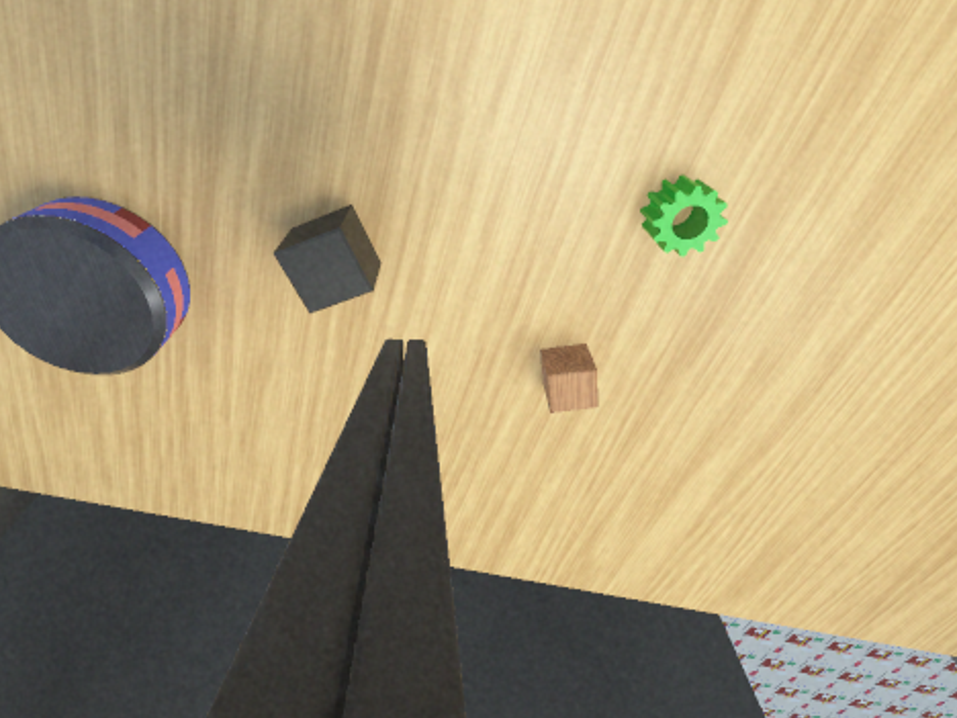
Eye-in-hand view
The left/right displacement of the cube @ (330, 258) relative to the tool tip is 0.042 m left.
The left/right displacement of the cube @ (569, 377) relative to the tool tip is 0.073 m right.
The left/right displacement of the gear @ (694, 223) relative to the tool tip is 0.126 m right.
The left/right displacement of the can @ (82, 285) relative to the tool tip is 0.155 m left.
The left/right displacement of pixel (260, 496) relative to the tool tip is 0.116 m left.
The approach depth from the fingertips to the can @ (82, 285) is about 0.096 m.
